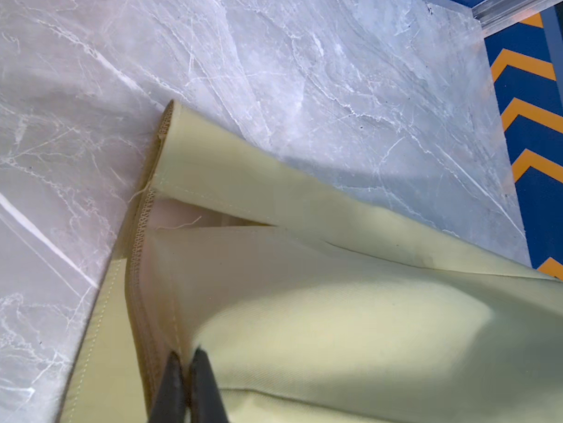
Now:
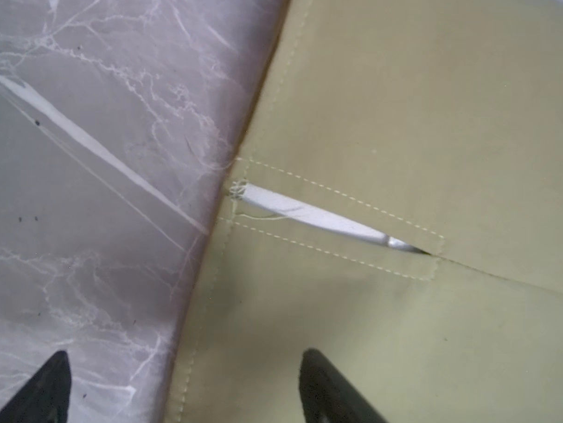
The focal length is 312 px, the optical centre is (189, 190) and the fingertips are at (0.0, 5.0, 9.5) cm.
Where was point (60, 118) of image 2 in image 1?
[11, 207]
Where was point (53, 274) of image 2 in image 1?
out of view
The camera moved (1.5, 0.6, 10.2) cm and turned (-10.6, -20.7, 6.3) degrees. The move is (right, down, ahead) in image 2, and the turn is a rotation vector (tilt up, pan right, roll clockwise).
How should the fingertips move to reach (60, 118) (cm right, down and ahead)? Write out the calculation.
In image 1: (11, 207)
Lens distortion: small
Without the rotation = (11, 207) rotated by (10.6, 20.7, -6.3) degrees = (139, 161)
Disparity in x = 139 - 60 = 79 px
Pixels from centre = 139 - 189 = -50 px
Depth = (focal length * move right - pixels from centre * move ahead) / disparity = (312 * 1.5 - (-50) * 10.2) / 79 = (468 - (-510)) / 79 = 978 / 79 = 12.4 cm
Right of the camera: about -5.1 cm
Down from the camera: about -2.7 cm
Offset = (right, down, depth) - fingertips = (-5.1, -2.7, 12.4) - (0.0, 5.0, 9.5) = (-5.1, -7.7, 2.9) cm
Would closing now pinch that exact spot? no
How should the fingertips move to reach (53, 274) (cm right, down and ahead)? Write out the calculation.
In image 1: out of view, so can't triangulate
Estimated depth: about 12.5 cm
Right of the camera: about -5.4 cm
Down from the camera: about 3.1 cm
Offset = (right, down, depth) - fingertips = (-5.4, 3.1, 12.5) - (0.0, 5.0, 9.5) = (-5.4, -1.9, 3.0) cm
Would closing now pinch that exact spot? no
